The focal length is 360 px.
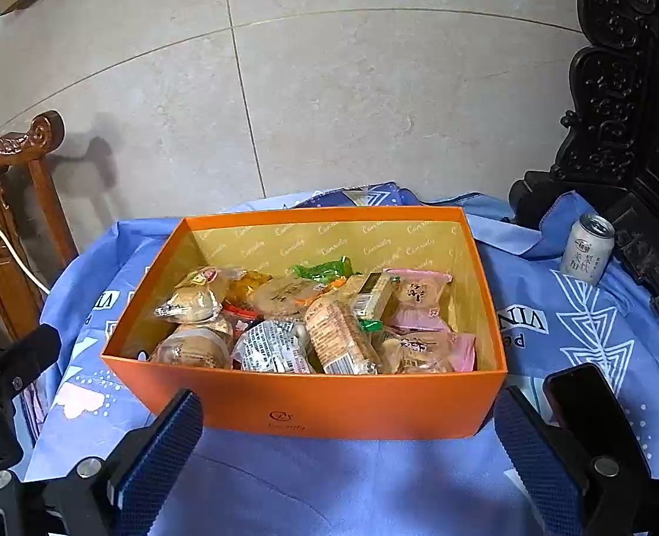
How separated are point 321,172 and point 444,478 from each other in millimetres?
453

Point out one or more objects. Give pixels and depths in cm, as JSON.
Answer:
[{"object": "black phone", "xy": [593, 412], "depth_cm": 28.0}, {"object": "snacks", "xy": [313, 323], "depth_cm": 31.1}, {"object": "drink can", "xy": [587, 249], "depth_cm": 38.4}]

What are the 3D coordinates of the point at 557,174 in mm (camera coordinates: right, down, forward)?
(309, -133, 415)

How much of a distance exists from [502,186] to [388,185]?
0.618 ft

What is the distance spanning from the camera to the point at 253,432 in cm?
32.7

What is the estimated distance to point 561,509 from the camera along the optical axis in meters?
0.06

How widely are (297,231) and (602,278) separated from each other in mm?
426

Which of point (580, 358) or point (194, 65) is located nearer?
point (580, 358)

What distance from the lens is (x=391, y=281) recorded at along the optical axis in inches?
15.10

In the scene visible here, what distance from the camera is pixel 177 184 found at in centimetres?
58.8

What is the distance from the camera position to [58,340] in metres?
0.14

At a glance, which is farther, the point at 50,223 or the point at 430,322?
the point at 50,223

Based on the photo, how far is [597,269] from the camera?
0.39 meters

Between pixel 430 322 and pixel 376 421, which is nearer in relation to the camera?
pixel 376 421

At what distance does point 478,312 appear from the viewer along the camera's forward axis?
0.31m

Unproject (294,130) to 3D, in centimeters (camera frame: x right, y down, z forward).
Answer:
(-5.3, -20.4, 51.4)

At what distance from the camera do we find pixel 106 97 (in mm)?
479

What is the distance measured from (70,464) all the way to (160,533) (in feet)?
0.51
